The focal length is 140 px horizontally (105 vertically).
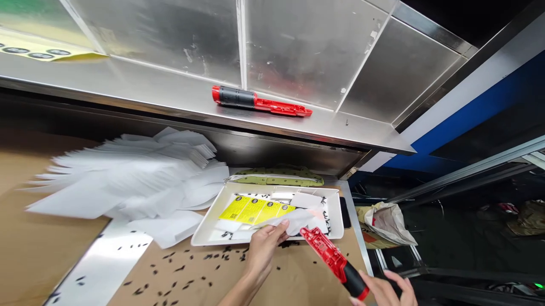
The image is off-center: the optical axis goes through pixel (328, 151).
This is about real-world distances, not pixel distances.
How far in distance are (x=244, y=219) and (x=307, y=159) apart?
33.2 cm

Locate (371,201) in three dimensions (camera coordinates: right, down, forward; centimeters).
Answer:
(44.7, 68.5, 144.4)

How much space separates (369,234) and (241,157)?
96.6 centimetres

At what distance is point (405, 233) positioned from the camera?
2.768 ft

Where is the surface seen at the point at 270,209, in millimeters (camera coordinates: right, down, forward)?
(-188, 247, 452)

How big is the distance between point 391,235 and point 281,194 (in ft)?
2.236

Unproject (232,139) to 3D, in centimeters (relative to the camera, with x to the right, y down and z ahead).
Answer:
(-30.9, -5.5, 45.1)

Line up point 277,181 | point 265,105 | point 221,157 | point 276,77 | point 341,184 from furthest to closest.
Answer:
point 341,184, point 221,157, point 277,181, point 276,77, point 265,105

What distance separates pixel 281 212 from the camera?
17.98 inches

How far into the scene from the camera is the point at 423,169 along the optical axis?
843 mm

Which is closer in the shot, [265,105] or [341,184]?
[265,105]

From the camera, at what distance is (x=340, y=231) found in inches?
16.78

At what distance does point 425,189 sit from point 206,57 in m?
1.087

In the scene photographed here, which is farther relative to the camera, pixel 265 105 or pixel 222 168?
pixel 222 168

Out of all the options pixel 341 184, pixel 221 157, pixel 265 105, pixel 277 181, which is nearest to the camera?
pixel 265 105

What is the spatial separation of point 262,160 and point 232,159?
107mm

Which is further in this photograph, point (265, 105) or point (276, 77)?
point (276, 77)

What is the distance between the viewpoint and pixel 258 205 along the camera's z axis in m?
0.449

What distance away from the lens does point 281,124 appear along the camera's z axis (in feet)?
0.824

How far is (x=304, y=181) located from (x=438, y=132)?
1.728 feet

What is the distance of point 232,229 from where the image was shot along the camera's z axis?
0.399 m

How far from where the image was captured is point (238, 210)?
42.6 cm

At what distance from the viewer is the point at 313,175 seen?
1.684 feet
